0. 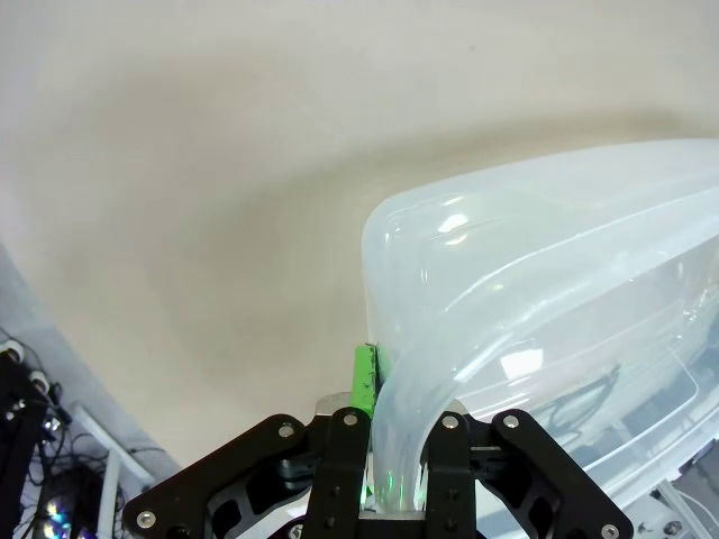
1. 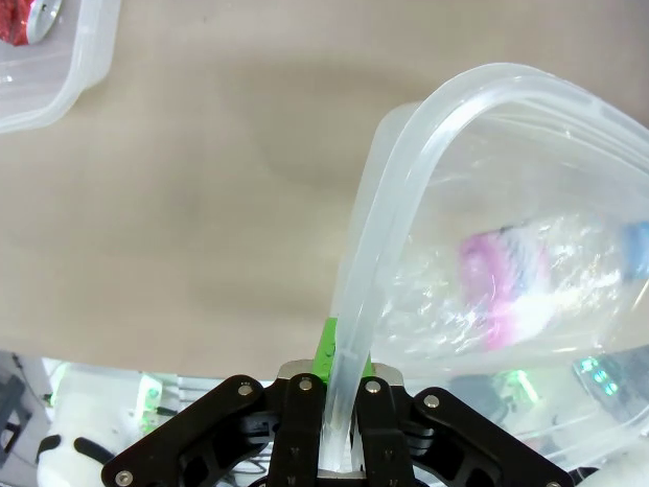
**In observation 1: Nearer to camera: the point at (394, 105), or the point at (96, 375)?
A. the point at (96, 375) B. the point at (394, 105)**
B

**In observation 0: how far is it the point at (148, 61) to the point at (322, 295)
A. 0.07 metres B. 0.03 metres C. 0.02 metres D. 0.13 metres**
D

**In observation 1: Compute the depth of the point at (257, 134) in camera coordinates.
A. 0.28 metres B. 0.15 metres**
A

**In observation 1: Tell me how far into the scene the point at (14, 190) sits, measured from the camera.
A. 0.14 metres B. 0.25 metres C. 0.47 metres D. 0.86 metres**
B

